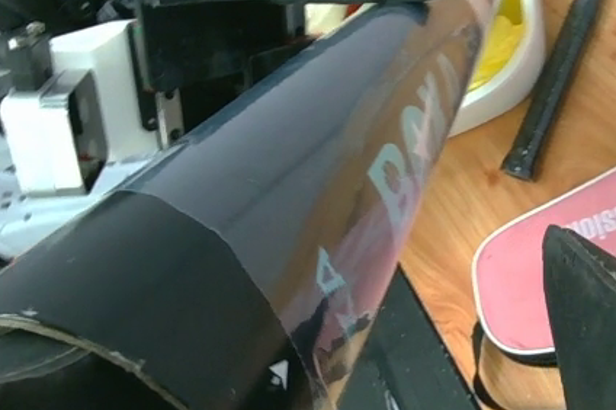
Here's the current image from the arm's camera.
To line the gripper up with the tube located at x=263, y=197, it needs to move 1.8 cm left.
